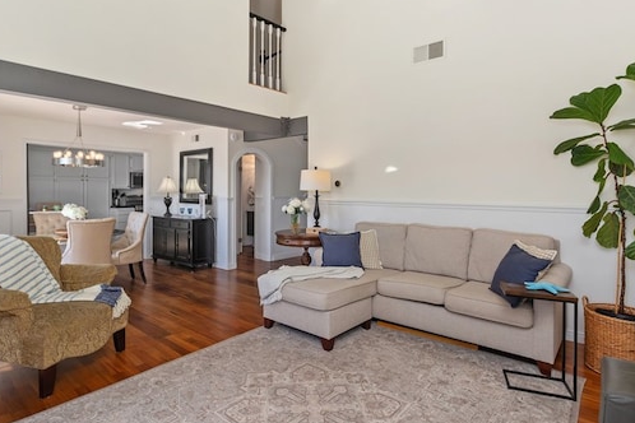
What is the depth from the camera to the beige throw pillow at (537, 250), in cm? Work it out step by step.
Edge pixels: (513, 244), (556, 256)
True span parallel to the image plane: about 35.3 cm
Span in the image = sqrt((556 - 513)^2 + (256 - 244)^2) = 45 px
Focal length: about 370 px
Distance = focal length * true span / span in the image = 370 * 35.3 / 45 = 290.2 cm
